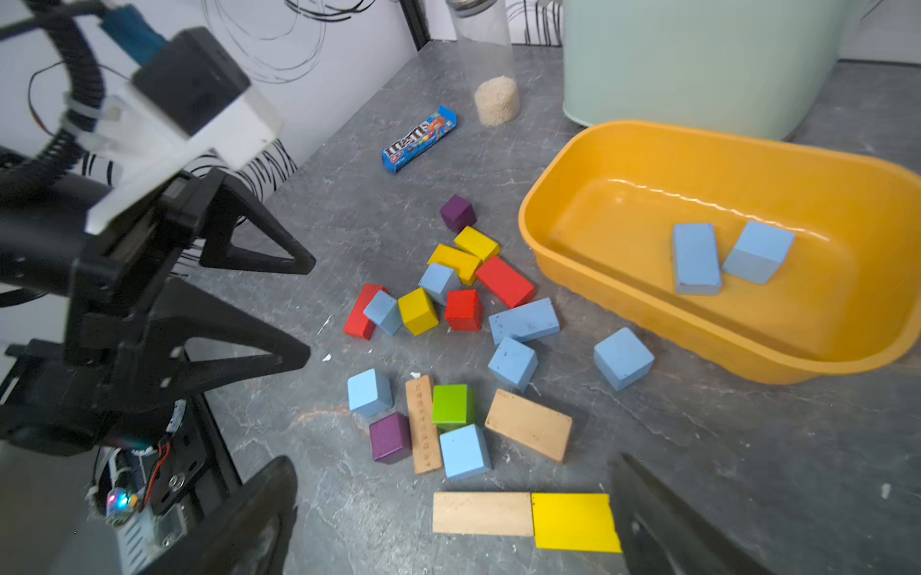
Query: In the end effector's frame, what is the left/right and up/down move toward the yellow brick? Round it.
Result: Roughly 8 centimeters to the right and 14 centimeters down.
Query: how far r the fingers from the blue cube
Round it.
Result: I estimate 16 centimeters.
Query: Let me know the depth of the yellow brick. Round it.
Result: Looks like 22 centimeters.
